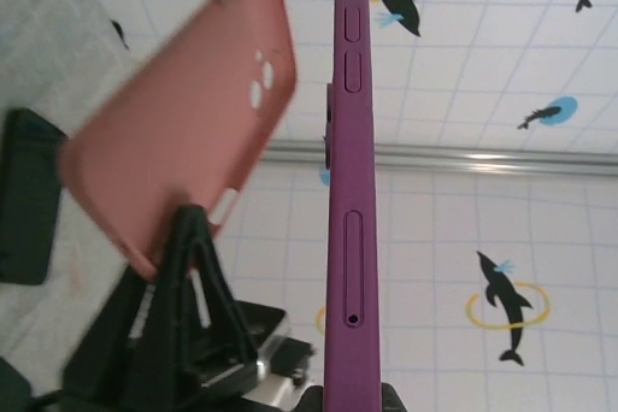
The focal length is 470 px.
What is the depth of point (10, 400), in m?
0.393
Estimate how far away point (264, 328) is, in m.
0.270
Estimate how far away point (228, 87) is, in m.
0.206
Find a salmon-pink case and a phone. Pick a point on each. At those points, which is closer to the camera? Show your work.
Salmon-pink case: pixel (181, 137), depth ≈ 18.3 cm
Phone: pixel (28, 188), depth ≈ 40.7 cm
Comparison: 18.3 < 40.7
Closer: salmon-pink case
